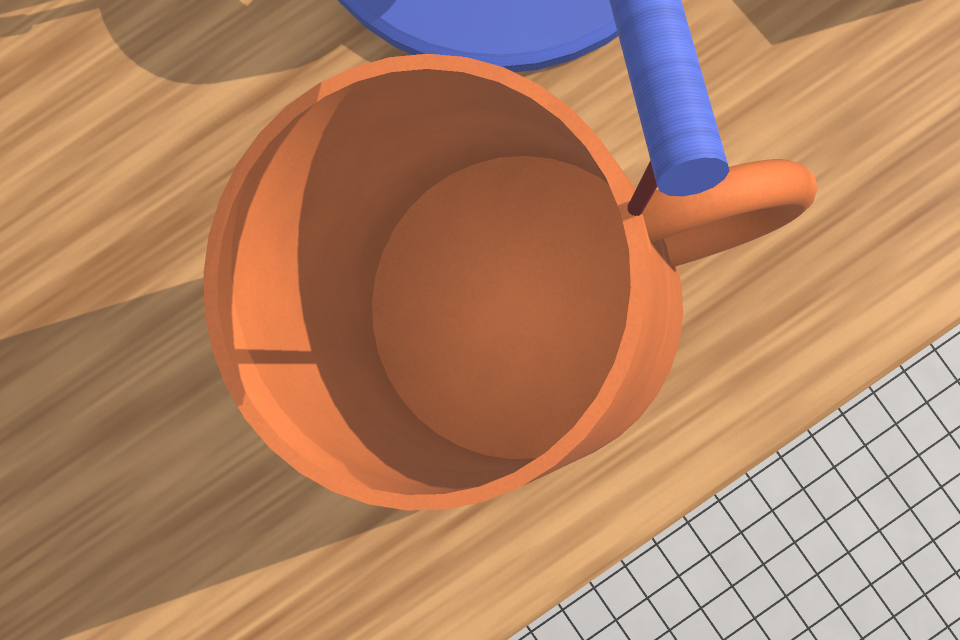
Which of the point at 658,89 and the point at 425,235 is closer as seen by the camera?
the point at 658,89

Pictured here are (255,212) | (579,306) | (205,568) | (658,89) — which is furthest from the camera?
(205,568)

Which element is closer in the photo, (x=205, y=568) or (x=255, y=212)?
(x=255, y=212)

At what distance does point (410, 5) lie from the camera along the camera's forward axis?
425mm

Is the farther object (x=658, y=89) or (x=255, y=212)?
(x=255, y=212)

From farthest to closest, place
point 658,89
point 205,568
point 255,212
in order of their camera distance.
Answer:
point 205,568 → point 255,212 → point 658,89

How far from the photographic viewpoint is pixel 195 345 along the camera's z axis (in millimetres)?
429

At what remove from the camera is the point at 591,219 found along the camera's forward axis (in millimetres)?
368

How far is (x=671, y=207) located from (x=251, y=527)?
20.8cm

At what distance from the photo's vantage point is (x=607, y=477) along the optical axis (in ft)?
1.388

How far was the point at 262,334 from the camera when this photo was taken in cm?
29.4

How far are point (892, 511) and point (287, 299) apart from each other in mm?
1145

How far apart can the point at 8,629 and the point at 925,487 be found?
1.100 meters

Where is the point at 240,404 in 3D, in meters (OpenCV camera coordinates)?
(-0.048, 0.017, 0.271)

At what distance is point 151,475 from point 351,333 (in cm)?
10.7

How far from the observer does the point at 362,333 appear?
368 millimetres

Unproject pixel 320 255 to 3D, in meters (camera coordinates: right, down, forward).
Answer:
(-0.039, -0.016, 0.332)

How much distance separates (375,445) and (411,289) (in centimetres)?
7.3

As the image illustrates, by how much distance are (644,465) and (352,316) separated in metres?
0.116

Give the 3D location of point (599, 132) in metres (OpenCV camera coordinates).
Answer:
(0.038, -0.060, 0.434)

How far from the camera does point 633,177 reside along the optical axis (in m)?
0.432

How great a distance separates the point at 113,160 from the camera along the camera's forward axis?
43.6 cm

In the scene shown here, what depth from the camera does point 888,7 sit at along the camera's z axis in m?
0.436
